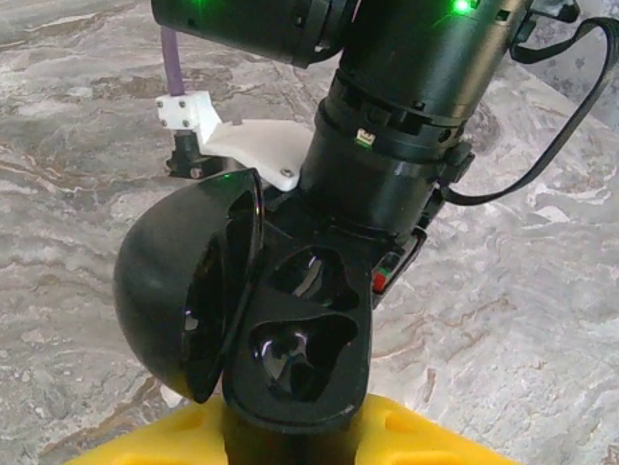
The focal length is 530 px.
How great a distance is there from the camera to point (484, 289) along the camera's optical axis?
15.20 inches

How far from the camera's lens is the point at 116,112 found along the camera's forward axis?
37.1 cm

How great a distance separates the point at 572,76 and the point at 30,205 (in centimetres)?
63.3

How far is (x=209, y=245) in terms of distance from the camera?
0.241 feet

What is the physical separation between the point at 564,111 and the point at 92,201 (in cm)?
53.1

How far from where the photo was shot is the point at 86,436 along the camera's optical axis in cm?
23.3

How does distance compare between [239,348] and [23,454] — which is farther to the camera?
[23,454]

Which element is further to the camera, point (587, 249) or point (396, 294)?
point (587, 249)

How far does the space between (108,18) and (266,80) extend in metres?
0.146

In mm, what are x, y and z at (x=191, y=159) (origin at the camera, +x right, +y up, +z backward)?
(-56, 34, -246)

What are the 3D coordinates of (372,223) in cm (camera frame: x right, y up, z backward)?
(2.4, 0.3, -20.2)

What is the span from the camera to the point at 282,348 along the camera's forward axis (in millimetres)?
78

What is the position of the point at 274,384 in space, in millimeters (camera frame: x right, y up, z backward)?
(-5, -21, -73)

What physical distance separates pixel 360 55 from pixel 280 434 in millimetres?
138

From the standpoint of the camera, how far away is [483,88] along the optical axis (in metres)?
0.180

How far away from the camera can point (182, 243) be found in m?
0.074

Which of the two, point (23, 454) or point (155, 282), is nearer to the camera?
point (155, 282)

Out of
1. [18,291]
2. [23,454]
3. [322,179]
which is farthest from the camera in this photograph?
[18,291]

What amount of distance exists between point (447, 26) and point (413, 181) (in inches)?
2.12

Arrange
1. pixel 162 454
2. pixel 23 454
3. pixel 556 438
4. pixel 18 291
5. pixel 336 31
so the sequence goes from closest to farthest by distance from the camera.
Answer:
pixel 162 454 < pixel 336 31 < pixel 23 454 < pixel 18 291 < pixel 556 438

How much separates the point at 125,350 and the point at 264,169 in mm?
129

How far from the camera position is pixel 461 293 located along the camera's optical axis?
375mm

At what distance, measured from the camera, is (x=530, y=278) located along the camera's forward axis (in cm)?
41.1
